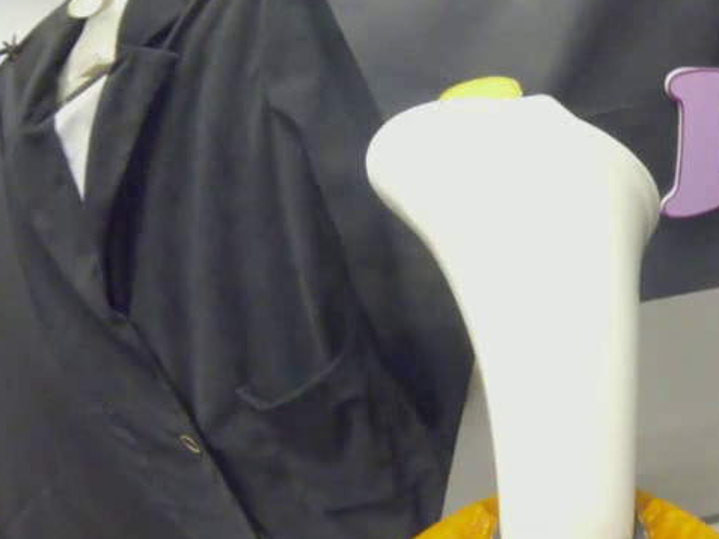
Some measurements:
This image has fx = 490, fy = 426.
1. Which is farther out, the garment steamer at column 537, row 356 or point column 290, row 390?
point column 290, row 390
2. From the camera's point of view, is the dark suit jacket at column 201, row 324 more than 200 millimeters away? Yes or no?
yes
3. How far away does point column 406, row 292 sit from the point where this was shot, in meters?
0.401 meters
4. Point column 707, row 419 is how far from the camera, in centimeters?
26.7 centimeters
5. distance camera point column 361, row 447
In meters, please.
0.369 meters
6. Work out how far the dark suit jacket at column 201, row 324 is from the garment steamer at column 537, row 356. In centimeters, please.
29.6 centimeters
